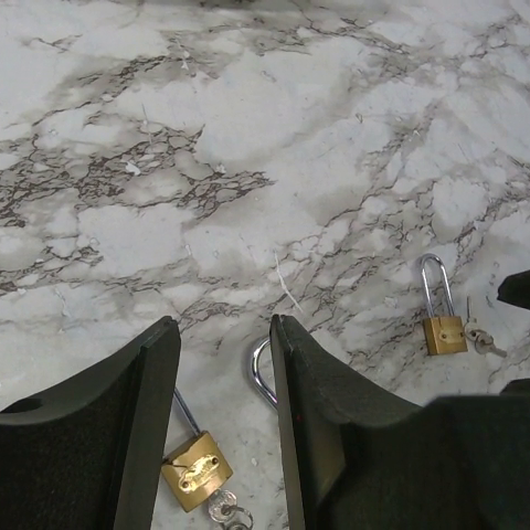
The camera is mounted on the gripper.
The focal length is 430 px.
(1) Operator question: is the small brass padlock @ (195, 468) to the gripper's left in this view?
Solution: Yes.
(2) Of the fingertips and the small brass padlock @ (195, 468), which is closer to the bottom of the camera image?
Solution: The small brass padlock @ (195, 468).
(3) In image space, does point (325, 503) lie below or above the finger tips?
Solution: Below.
